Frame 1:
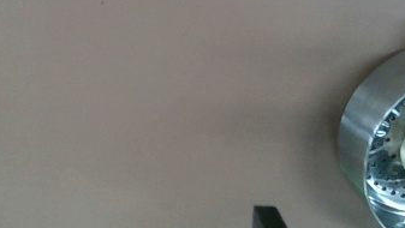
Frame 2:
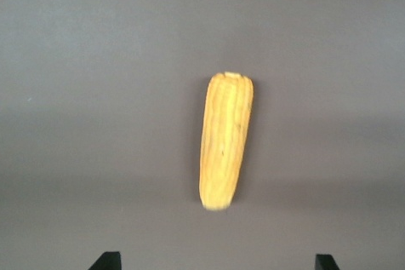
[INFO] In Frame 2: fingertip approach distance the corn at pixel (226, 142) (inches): 7.7
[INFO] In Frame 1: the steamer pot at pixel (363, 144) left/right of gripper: right
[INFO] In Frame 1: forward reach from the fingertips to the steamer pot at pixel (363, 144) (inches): 13.2
